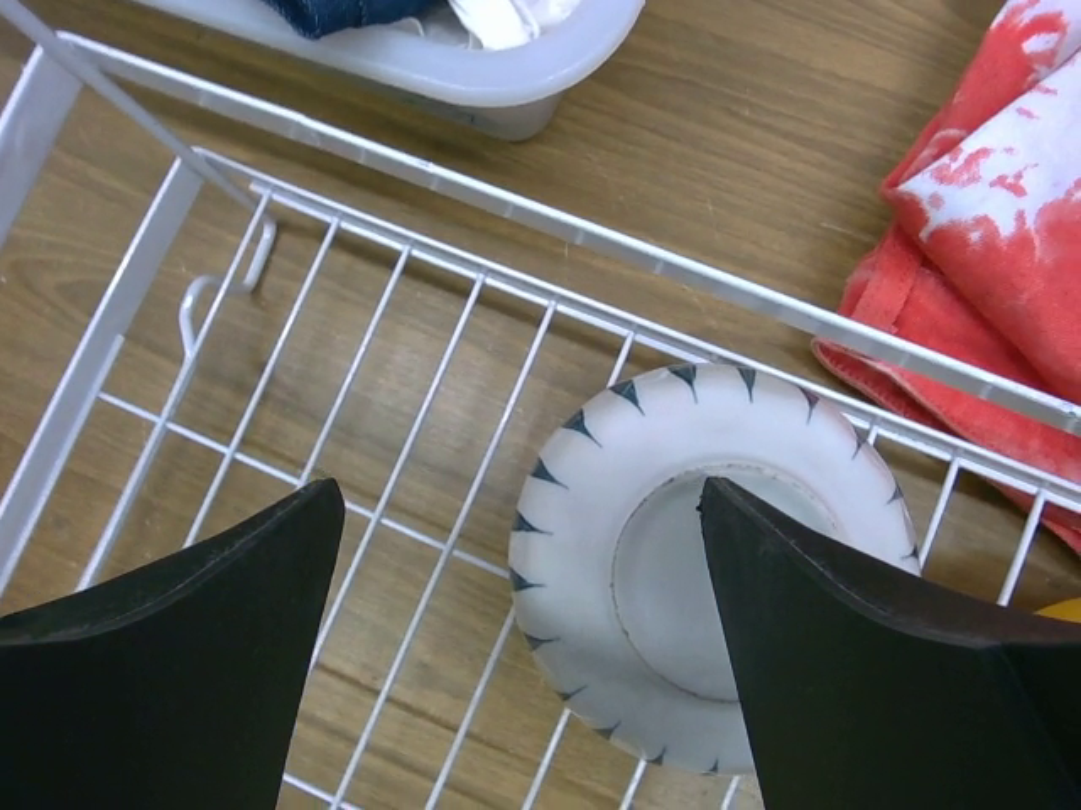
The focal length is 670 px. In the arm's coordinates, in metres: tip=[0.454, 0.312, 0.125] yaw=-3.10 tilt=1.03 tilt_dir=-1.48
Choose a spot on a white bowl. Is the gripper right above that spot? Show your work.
White bowl: at (610, 577)
Spot straight below the gripper: (526, 497)
Offset right in the image ≈ 0.020 m
Offset up in the image ≈ -0.020 m
Image right, in the arm's axes = (cos(yaw), sin(yaw)) = (cos(-3.10), sin(-3.10)) = (-0.999, -0.042)
Image up, in the arm's axes = (-sin(yaw), cos(yaw)) = (0.042, -0.999)
Move = offset right · image right + offset up · image up = 0.020 · (-0.999, -0.042) + (-0.020) · (0.042, -0.999) = (-0.021, 0.019) m
Goal = tip + move = (0.454, 0.312) + (-0.021, 0.019) = (0.433, 0.331) m
Distance to move = √((-0.021)² + 0.019²) = 0.028 m
Lined up (within 0.02 m)? 0.028 ≥ 0.02, so no
